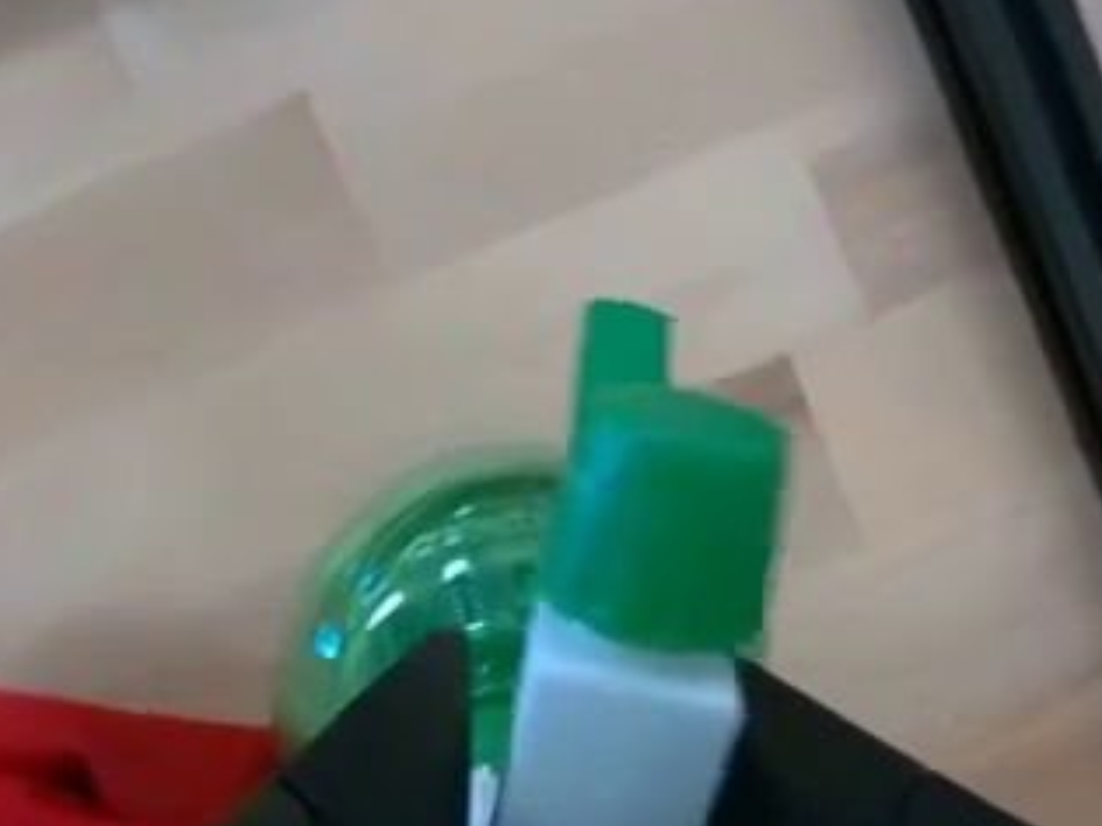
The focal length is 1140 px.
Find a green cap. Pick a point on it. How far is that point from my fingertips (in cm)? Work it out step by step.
Where the fingertips would meet: at (588, 687), depth ≈ 10.9 cm
Green cap: at (666, 526), depth ≈ 7.1 cm
Forward = object depth - fingertip depth = 7.1 - 10.9 = -3.8 cm
Right of the fingertips ≈ 0.1 cm
Down from the fingertips ≈ -1.6 cm
Distance = √(forward² + right² + down²) = √((-3.8)² + 0.1² + (-1.6)²) = 4.1 cm
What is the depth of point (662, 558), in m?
0.07
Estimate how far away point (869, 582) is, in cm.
23.6
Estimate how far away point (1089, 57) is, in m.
0.21
